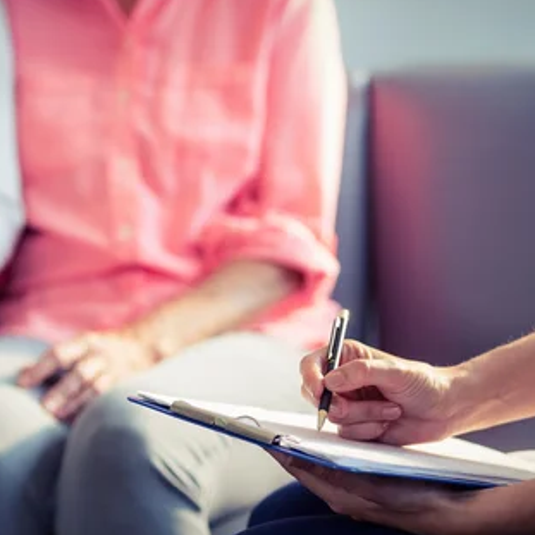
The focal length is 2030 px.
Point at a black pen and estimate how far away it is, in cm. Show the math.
Position in the image: (332, 362)
Endpoints: (319, 429), (343, 310)
Span in the image = sqrt((343 - 319)**2 + (429 - 310)**2) = 121 px
Physical span ~ 9.8 cm
Distance = focal length * physical span / span in the image = 2030 * 9.8 / 121 = 164.4 cm
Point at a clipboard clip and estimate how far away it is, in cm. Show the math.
Position in the image: (227, 424)
Endpoints: (171, 406), (279, 439)
Span in the image = sqrt((279 - 171)**2 + (439 - 406)**2) = 113 px
Physical span ~ 8.4 cm
Distance = focal length * physical span / span in the image = 2030 * 8.4 / 113 = 150.9 cm
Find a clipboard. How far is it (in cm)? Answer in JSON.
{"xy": [350, 451], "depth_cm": 149.3}
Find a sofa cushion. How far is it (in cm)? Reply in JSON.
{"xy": [515, 214], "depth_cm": 226.9}
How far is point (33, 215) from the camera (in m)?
2.32
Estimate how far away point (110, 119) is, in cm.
229.2
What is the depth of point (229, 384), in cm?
201.7
